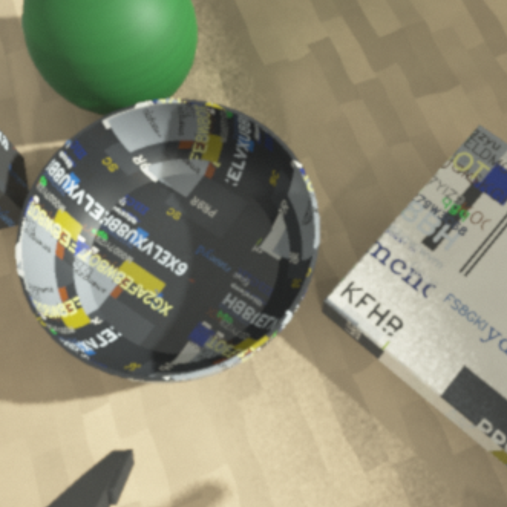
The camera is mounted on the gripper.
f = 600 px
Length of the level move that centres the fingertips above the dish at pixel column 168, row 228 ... 4 inches
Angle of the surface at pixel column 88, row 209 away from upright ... 38°
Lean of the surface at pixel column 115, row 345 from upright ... 39°
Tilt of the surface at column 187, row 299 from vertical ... 90°
